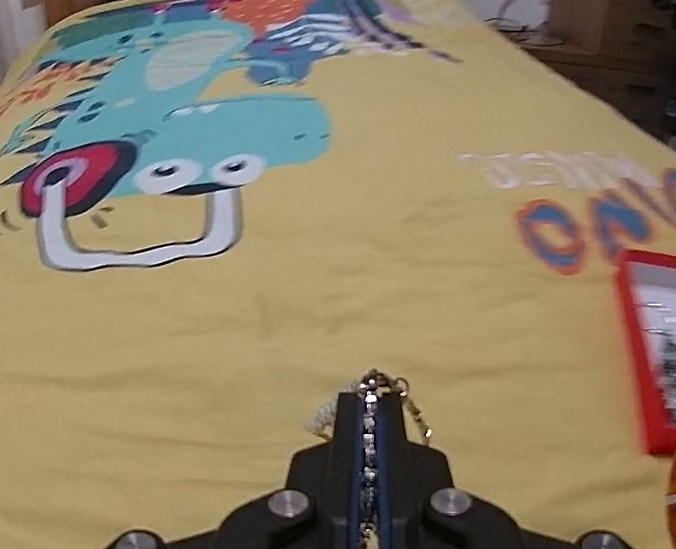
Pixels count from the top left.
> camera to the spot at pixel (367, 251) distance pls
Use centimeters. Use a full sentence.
The spot at pixel (367, 251) sits 46.2 cm from the camera.
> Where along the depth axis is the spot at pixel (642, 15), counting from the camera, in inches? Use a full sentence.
The depth of the spot at pixel (642, 15) is 55.1 in.
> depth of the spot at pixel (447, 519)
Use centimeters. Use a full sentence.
The spot at pixel (447, 519) appears at a camera distance of 7.2 cm.
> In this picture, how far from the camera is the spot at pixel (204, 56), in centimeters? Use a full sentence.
Seen from the camera, the spot at pixel (204, 56) lies at a depth of 100.4 cm.
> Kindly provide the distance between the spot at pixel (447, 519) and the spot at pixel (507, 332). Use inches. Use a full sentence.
The real-world distance between the spot at pixel (447, 519) and the spot at pixel (507, 332) is approximately 13.1 in.
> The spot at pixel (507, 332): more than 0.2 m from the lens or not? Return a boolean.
true
